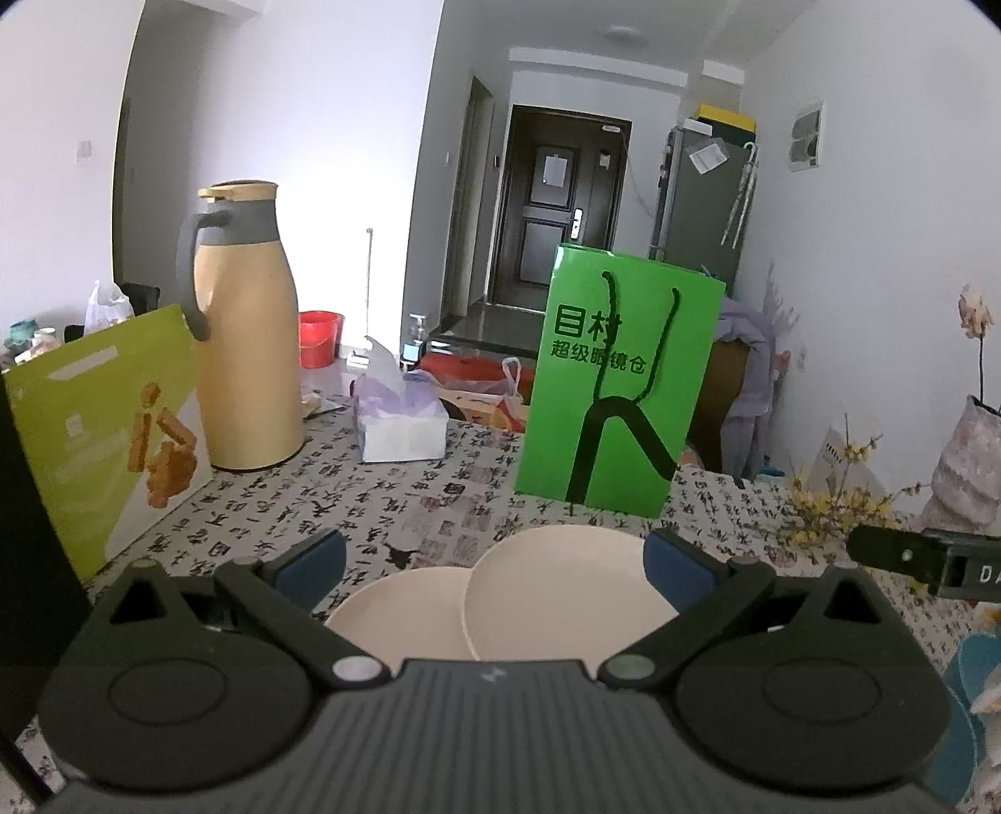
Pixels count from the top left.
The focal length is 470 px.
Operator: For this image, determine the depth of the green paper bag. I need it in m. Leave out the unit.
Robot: 0.479
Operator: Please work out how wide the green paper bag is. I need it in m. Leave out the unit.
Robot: 0.177
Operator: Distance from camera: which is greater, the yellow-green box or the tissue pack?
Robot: tissue pack
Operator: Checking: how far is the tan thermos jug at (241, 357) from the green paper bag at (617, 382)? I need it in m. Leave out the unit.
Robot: 0.401
